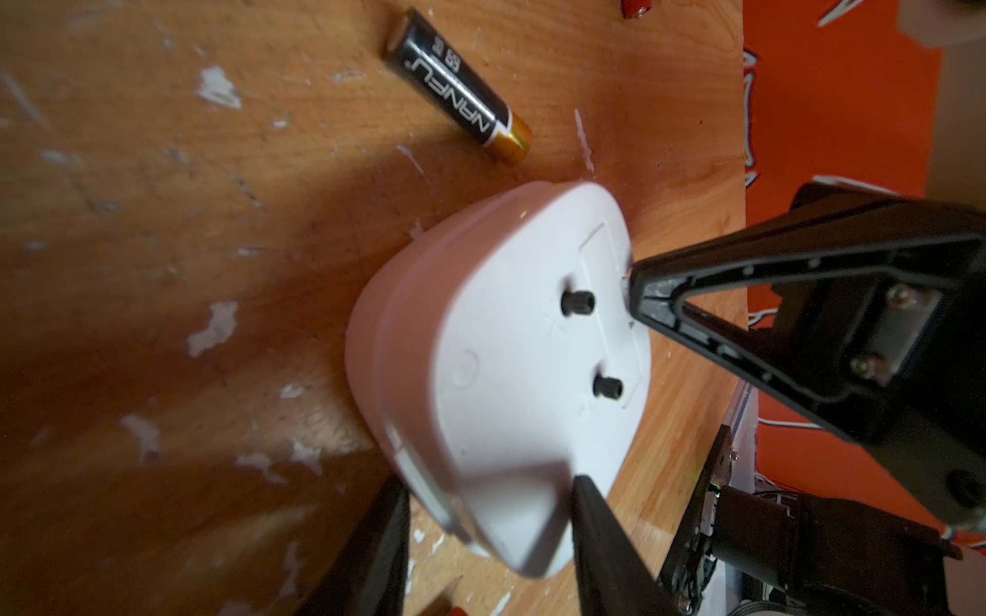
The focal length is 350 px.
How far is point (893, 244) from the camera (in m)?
0.10
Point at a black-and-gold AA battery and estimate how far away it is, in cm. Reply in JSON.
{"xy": [419, 54], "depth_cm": 8.6}
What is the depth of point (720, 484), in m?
0.36
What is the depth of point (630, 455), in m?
0.21
